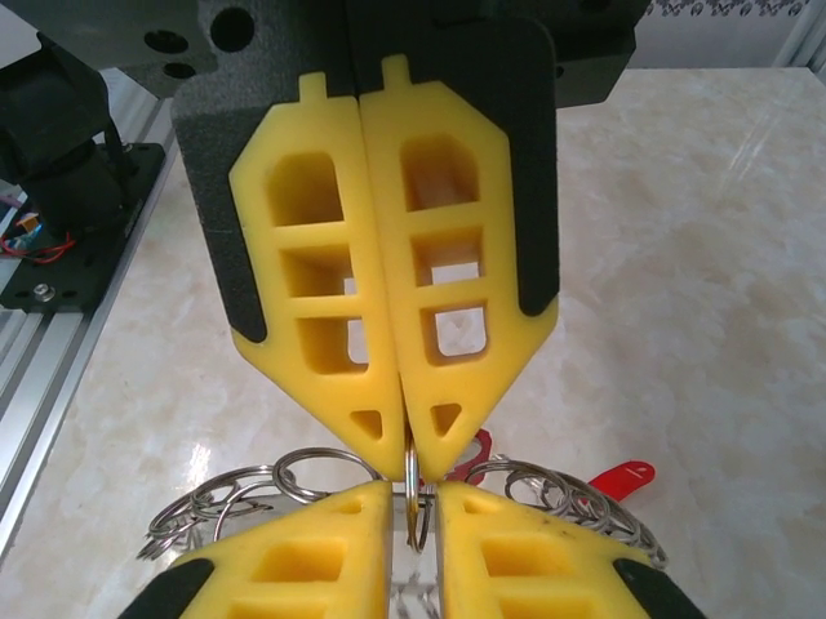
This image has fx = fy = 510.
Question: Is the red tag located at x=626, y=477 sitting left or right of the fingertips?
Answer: right

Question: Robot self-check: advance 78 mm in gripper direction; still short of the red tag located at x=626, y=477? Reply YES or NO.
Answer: YES

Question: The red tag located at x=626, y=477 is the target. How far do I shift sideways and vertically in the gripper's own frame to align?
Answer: 124 mm right, 141 mm down

